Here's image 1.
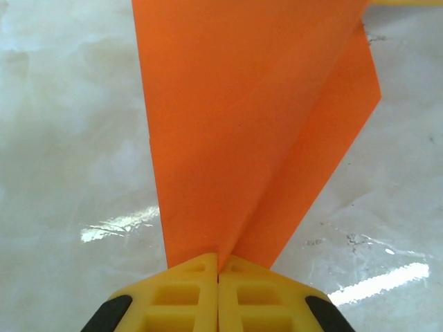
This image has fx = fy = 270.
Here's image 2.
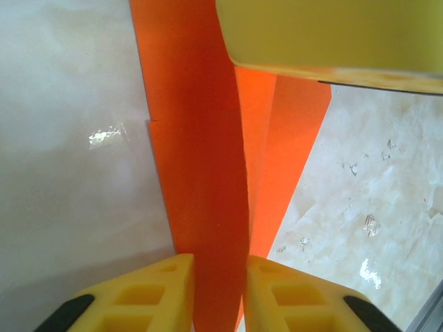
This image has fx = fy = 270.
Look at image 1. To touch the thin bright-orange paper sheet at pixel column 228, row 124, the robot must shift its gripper 0 cm right, 4 cm up and 4 cm forward.
